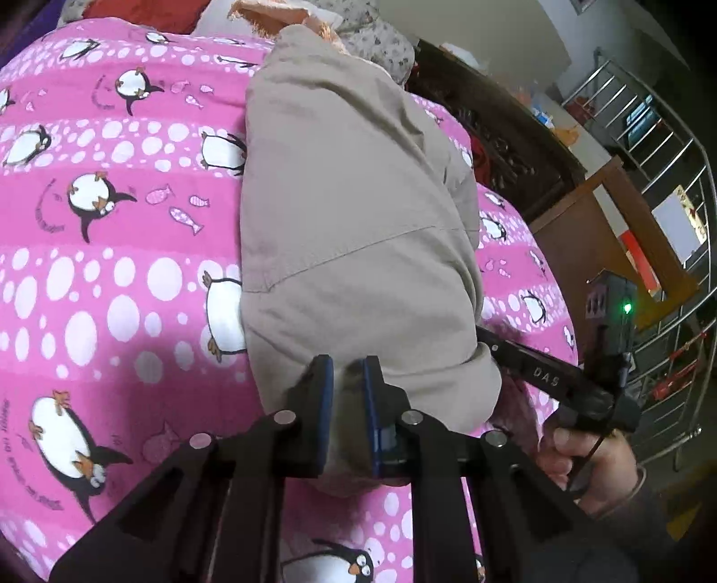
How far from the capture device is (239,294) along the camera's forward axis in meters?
0.130

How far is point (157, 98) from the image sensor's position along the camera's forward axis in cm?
14.8

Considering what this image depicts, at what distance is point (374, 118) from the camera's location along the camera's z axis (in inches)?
5.82

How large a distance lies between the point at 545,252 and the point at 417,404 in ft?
2.069

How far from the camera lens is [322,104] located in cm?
14.1

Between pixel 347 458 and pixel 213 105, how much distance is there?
10.02 inches

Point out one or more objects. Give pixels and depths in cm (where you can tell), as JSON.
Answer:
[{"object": "dark wooden cabinet", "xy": [502, 153], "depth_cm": 70.2}, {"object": "metal rack", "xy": [663, 135]}, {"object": "pink penguin blanket", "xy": [112, 251], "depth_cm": 9.7}, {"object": "beige garment", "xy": [350, 233], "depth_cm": 12.8}]

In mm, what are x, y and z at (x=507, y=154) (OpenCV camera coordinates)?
(522, -444, 685)

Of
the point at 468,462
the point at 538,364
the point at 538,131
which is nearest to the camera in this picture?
the point at 468,462

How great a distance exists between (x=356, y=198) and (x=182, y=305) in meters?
0.098

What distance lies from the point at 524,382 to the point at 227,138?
0.371 metres

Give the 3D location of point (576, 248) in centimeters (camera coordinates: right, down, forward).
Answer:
(53.7, -10.4, 46.2)

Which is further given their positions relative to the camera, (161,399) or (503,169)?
(503,169)

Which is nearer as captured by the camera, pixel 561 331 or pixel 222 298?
pixel 222 298

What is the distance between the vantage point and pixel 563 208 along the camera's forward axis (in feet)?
1.583

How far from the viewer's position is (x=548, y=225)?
517 mm

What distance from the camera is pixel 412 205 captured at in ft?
0.462

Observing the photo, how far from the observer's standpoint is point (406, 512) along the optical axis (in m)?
0.119
